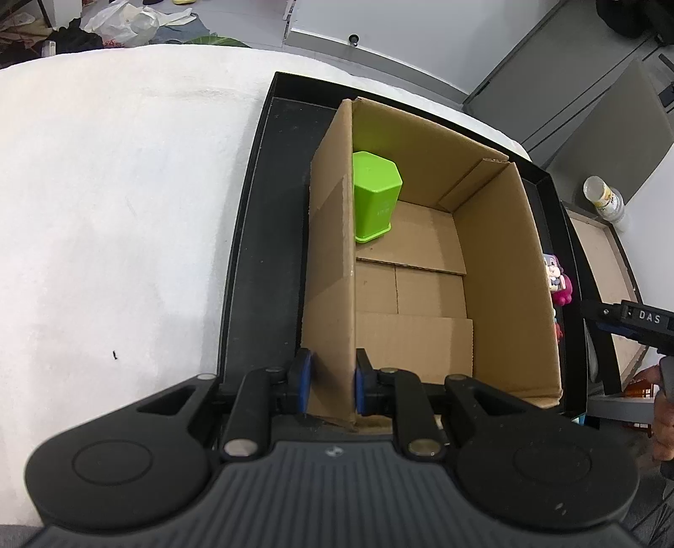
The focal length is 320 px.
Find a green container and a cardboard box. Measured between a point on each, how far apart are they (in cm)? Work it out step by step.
Green container: pixel (378, 181), depth ≈ 21.0 cm
Cardboard box: pixel (450, 291), depth ≈ 27.2 cm
Difference across the image ≈ 10.9 cm
Depth difference = 27.2 − 21.0 = 6.2 cm
Straight-line distance = √(difference across the image² + depth difference²) = √(10.9² + 6.2²) = 12.5 cm
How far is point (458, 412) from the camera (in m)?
0.075
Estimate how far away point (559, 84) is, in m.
0.777
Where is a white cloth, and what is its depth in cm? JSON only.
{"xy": [120, 194], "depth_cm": 20.7}
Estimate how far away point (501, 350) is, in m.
0.220
